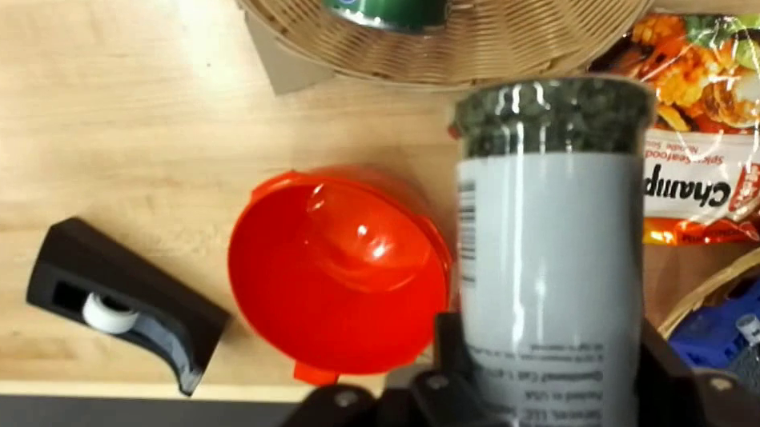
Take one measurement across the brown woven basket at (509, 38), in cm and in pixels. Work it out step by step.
True size ≈ 17.0 cm
Opposite edges: (279, 44), (612, 44)
Size in the image = 612 - 279 = 333 px
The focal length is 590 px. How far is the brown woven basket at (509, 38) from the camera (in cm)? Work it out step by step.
Distance = focal length × true size / size in the image = 590 × 17.0 / 333 = 30.1 cm
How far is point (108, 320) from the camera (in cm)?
42.9
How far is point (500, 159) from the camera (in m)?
0.136
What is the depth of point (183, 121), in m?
0.401
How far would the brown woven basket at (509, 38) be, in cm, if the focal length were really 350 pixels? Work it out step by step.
Distance = focal length × true size / size in the image = 350 × 17.0 / 333 = 17.9 cm
